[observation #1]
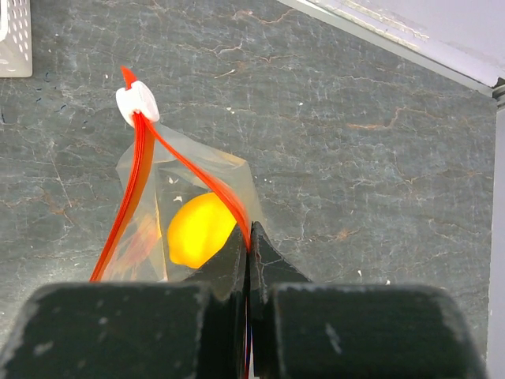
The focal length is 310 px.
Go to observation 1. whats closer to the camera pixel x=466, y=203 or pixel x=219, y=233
pixel x=219, y=233

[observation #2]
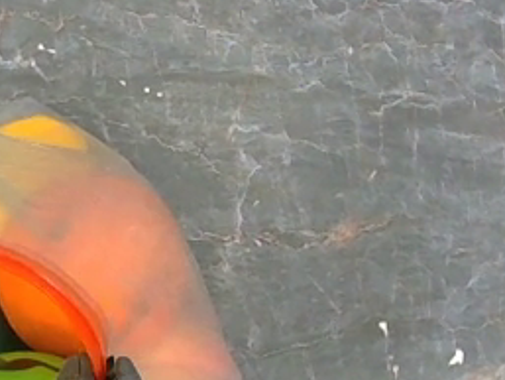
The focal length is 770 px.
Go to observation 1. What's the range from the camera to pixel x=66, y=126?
That's 36.8 centimetres.

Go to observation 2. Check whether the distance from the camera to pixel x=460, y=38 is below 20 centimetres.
no

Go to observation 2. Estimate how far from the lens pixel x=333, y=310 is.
About 43.3 centimetres from the camera.

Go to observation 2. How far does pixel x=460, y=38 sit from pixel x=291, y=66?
My estimate is 10.7 centimetres.

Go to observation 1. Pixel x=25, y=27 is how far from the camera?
The depth is 35.0 centimetres.

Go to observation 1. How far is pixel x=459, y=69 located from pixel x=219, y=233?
Estimated: 55.3 centimetres.

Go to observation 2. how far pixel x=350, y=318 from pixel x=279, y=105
That's roughly 12.4 centimetres.

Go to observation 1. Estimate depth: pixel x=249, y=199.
About 40.9 centimetres.

